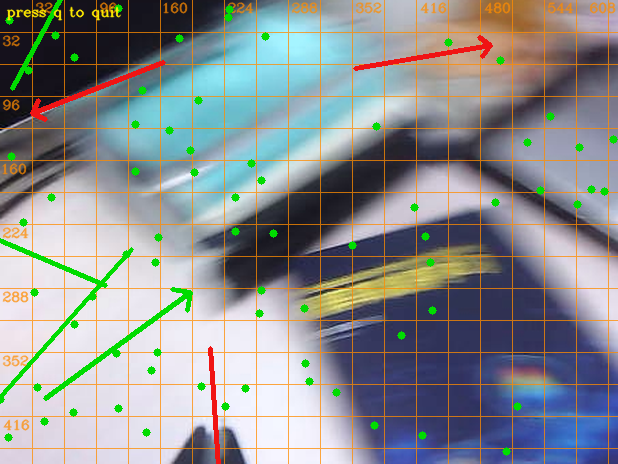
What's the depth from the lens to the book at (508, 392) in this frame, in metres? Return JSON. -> {"value_m": 0.447}
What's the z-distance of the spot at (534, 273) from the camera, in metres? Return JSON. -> {"value_m": 0.519}
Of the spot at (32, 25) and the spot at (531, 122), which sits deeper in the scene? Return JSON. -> {"value": "spot at (531, 122)"}
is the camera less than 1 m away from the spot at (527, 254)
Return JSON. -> {"value": true}
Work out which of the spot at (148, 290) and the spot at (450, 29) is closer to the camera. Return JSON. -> {"value": "spot at (148, 290)"}
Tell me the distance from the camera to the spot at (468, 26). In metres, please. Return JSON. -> {"value_m": 0.663}
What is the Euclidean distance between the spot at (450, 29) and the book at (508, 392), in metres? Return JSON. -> {"value_m": 0.389}
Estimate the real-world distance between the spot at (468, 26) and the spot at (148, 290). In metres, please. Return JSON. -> {"value_m": 0.431}
